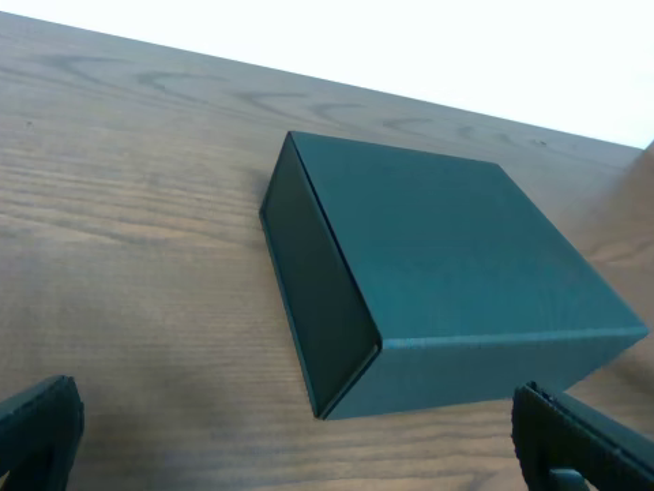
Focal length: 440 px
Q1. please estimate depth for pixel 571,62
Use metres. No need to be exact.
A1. 0.74

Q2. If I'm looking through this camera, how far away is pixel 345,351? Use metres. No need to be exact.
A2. 0.23

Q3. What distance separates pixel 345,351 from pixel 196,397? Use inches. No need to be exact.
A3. 3

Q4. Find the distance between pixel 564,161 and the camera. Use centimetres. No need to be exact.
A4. 73

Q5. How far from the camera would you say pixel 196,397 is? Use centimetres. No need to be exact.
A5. 24

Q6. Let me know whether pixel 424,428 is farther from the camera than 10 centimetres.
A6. yes

